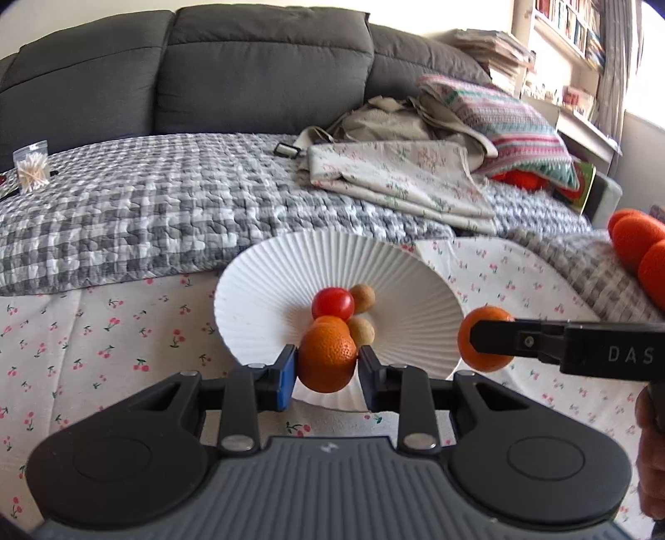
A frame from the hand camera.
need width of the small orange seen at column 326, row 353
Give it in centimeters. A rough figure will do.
~3 centimeters
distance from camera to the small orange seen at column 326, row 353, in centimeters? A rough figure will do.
~14 centimeters
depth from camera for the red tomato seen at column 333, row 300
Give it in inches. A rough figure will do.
~10 inches
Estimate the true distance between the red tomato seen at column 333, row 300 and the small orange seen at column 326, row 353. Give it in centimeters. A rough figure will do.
~13 centimeters
